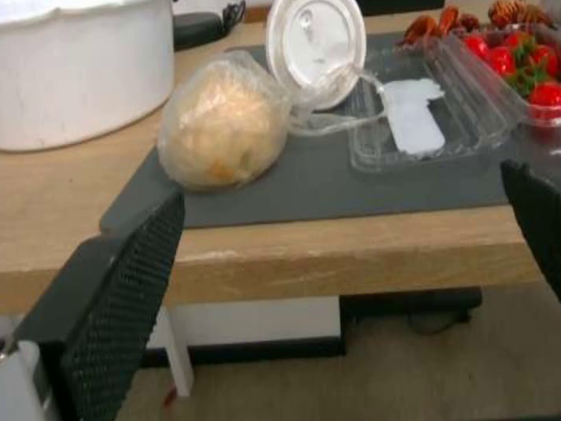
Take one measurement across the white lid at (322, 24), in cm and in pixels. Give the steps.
Actual span ≈ 8.6 cm
Edge pixels: (266, 46), (359, 11)
Span in pixels = √((359 − 266)² + (46 − 11)²) = 99 px
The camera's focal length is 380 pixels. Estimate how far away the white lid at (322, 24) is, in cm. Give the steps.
Depth = focal length × actual span ÷ span in pixels = 380 × 8.6 ÷ 99 = 33.0 cm
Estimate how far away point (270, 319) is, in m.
1.081
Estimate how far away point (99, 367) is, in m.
0.073
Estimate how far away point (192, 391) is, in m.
1.046
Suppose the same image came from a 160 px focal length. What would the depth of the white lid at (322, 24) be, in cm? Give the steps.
Depth = focal length × actual span ÷ span in pixels = 160 × 8.6 ÷ 99 = 13.9 cm
